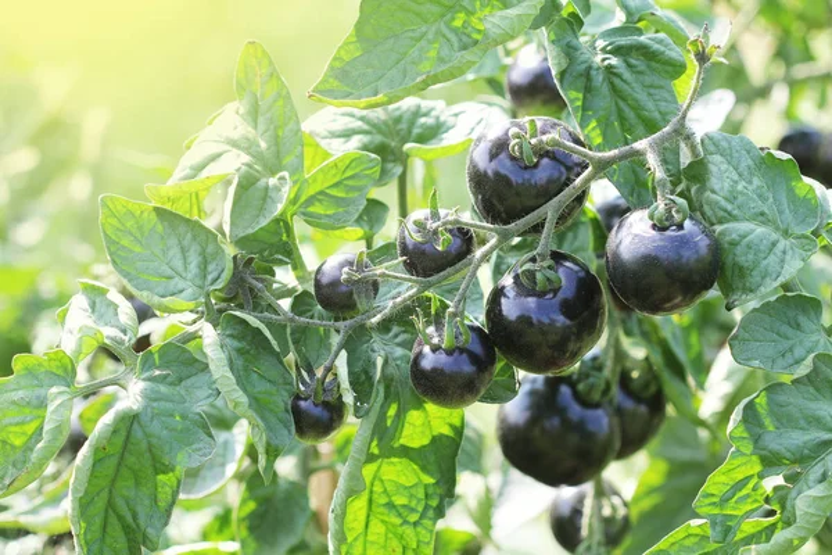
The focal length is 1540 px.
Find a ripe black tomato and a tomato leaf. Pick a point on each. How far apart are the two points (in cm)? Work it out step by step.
Ripe black tomato: at (556, 432), depth ≈ 63.7 cm
Tomato leaf: at (251, 144), depth ≈ 55.8 cm
Difference across the image ≈ 16.2 cm
Depth difference = 63.7 − 55.8 = 7.9 cm
Total distance = √(difference across the image² + depth difference²) = √(16.2² + 7.9²) = 18.0 cm
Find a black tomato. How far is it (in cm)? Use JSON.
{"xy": [547, 317], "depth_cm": 50.9}
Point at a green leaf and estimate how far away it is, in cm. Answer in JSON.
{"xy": [401, 131], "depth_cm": 61.8}
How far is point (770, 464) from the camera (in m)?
0.516
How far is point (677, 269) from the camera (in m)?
0.498
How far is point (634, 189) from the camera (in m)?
0.537
